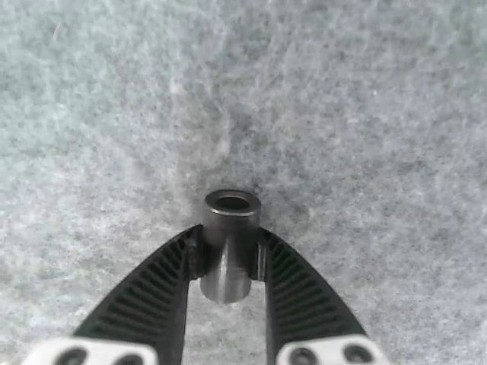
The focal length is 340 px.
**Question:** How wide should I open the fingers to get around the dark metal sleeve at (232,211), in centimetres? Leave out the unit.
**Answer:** 1.8

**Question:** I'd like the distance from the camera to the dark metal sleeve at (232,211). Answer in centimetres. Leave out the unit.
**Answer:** 10.5

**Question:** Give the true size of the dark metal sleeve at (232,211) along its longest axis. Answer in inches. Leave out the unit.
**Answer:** 1.6

